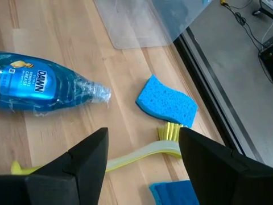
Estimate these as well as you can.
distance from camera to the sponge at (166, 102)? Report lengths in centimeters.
Approx. 32.1 cm.
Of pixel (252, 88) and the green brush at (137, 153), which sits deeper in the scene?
Pixel (252, 88).
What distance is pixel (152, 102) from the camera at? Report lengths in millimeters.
Approx. 310 mm.
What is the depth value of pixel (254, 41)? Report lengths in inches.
Approx. 105.8 in.
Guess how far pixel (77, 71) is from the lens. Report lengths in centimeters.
Approx. 29.6 cm.
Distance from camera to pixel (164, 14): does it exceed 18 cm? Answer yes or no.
Yes.
